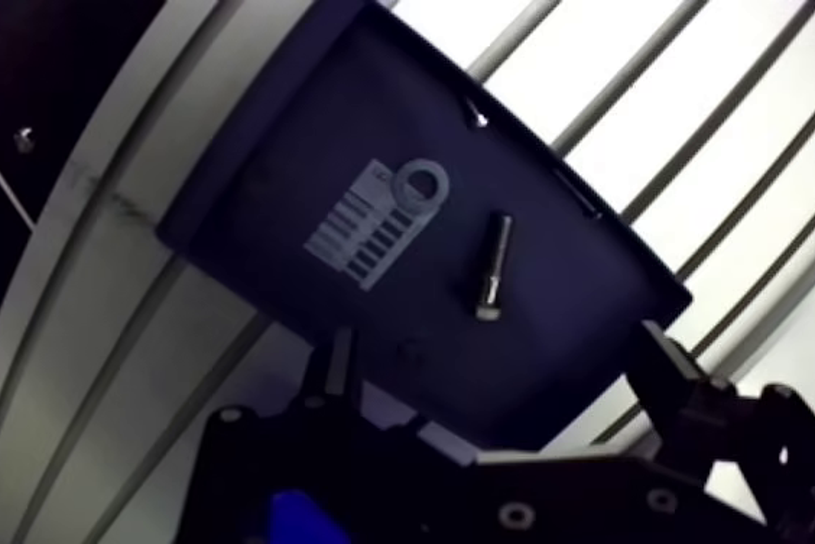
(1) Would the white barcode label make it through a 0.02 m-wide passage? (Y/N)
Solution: N
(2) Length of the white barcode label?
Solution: Roughly 0.063 m.
